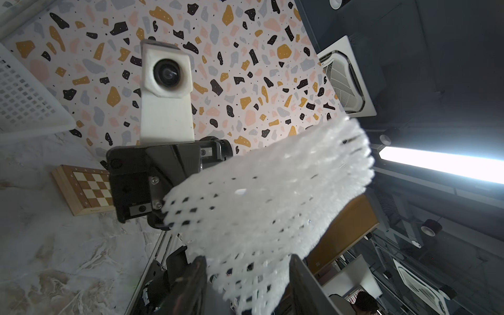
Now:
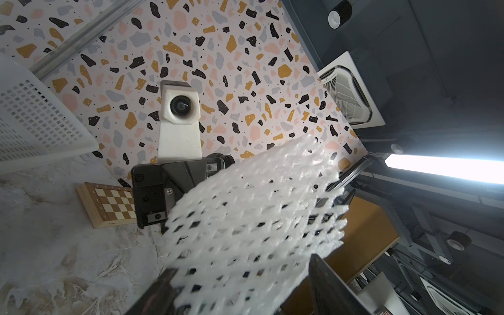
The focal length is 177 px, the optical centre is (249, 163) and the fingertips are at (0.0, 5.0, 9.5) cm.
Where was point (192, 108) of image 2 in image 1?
[182, 77]
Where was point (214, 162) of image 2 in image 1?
[208, 146]
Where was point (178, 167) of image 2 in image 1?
[166, 152]
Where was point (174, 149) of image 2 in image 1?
[161, 129]
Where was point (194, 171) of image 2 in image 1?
[185, 157]
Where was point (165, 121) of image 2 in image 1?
[148, 92]
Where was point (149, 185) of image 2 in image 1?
[130, 173]
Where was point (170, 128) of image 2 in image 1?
[154, 102]
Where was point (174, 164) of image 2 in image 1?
[160, 147]
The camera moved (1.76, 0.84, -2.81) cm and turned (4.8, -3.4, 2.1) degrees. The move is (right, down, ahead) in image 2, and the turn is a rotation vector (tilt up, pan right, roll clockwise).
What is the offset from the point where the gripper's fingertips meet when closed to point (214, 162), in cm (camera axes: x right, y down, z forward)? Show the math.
Match in image 1: (208, 146)
Lens distortion: small
Without the rotation = (208, 146) rotated by (-4.8, 3.4, -2.1) degrees = (219, 162)
Shift in x = 219 - 214 = 5 px, too small to triangulate
Estimated depth ≈ 22.5 cm
Right of the camera = (x - centre x) · depth / focal length = (214 - 249) · 22.5 / 177 = -4.4 cm
Down from the camera = (y - centre y) · depth / focal length = (162 - 163) · 22.5 / 177 = -0.1 cm
Offset = (right, down, depth) - fingertips = (-4.4, -0.1, 22.5) - (0.0, 5.0, 9.5) = (-4.4, -5.1, 13.0) cm
Between the fingers? no
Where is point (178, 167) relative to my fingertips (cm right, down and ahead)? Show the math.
Match in image 1: (166, 152)
Lens distortion: small
Without the rotation = (166, 152) rotated by (-4.8, 3.4, -2.1) degrees = (178, 170)
Shift in y = 170 - 167 = 3 px, too small to triangulate
Estimated depth ≈ 17.9 cm
Right of the camera = (x - centre x) · depth / focal length = (178 - 249) · 17.9 / 177 = -7.2 cm
Down from the camera = (y - centre y) · depth / focal length = (167 - 163) · 17.9 / 177 = 0.4 cm
Offset = (right, down, depth) - fingertips = (-7.2, 0.4, 17.9) - (0.0, 5.0, 9.5) = (-7.2, -4.6, 8.4) cm
Between the fingers? no
